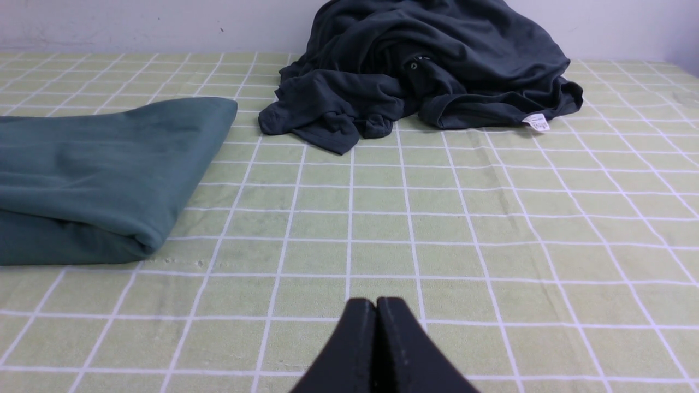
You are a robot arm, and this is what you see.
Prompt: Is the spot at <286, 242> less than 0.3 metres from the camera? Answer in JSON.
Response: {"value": false}

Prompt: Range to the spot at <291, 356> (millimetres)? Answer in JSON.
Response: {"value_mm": 301}

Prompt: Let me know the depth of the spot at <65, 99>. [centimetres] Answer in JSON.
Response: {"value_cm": 60.3}

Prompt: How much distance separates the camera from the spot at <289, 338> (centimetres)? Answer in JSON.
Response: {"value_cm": 31.2}

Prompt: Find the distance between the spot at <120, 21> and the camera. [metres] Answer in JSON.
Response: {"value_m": 0.722}

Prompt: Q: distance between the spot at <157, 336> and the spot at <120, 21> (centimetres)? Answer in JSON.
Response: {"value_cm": 58.4}

